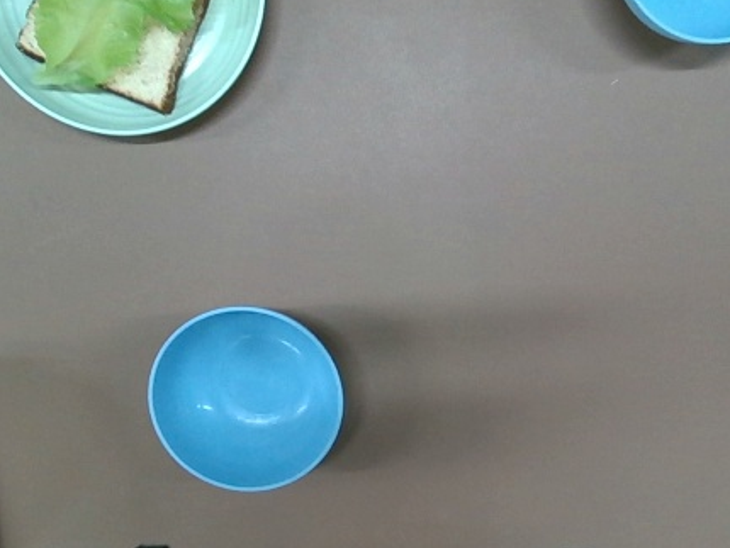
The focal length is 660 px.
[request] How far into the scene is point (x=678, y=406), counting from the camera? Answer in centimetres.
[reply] 49.8 cm
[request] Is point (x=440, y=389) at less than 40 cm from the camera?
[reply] nope
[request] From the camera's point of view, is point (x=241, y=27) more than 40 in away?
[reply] nope
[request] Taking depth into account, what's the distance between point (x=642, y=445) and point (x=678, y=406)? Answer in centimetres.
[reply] 4.2 cm
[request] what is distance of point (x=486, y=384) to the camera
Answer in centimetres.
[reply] 50.4 cm
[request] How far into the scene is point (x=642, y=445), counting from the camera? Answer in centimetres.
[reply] 50.4 cm
